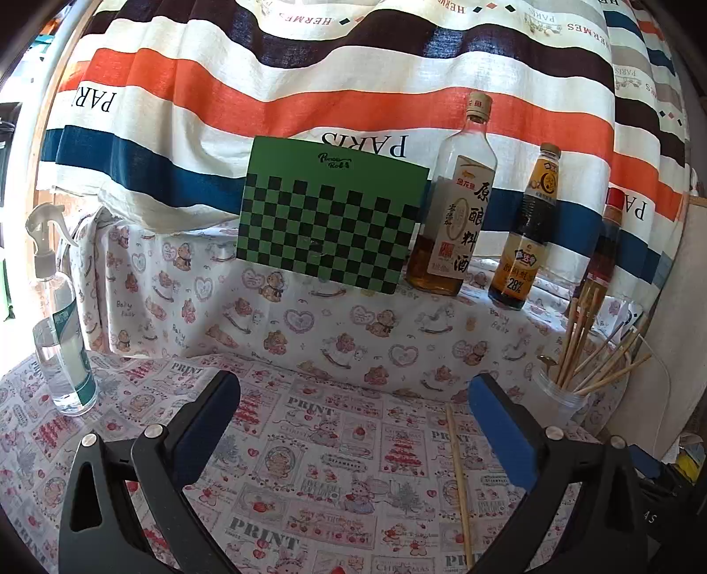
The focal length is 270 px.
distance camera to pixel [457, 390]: 33.7 centimeters.
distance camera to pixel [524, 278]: 31.3 centimeters.
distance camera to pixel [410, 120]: 30.2 centimeters.
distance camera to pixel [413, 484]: 21.2 centimeters.
